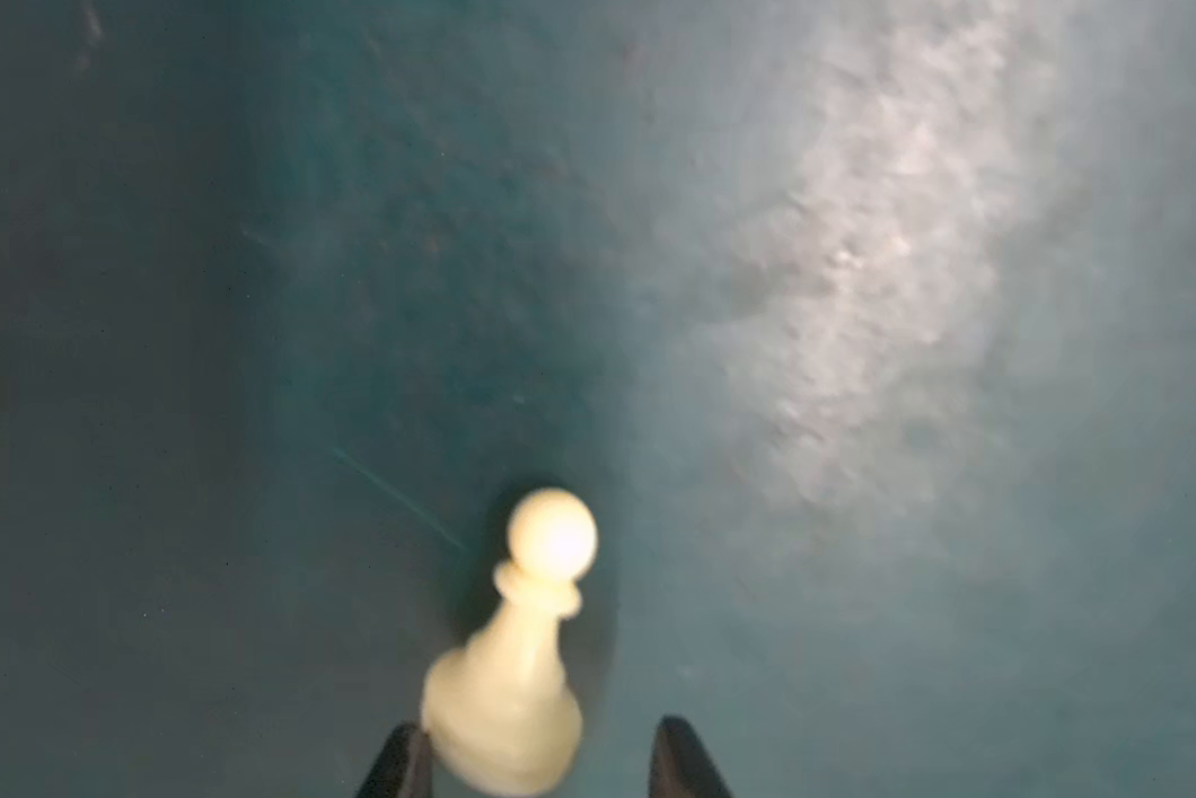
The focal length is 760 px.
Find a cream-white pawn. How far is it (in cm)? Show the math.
Pixel: (501, 712)
Edge pixels: (495, 796), (519, 503)
Apparent size = sqrt((519 - 495)^2 + (796 - 503)^2) = 294 px
Real size ≈ 3.7 cm
Distance = focal length * real size / apparent size = 760 * 3.7 / 294 = 9.6 cm
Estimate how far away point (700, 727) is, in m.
0.112
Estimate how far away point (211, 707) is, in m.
0.113
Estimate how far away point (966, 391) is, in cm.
9.3
